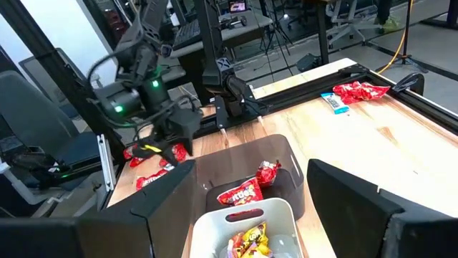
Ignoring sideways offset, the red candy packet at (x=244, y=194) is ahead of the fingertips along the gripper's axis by 9.7 in.
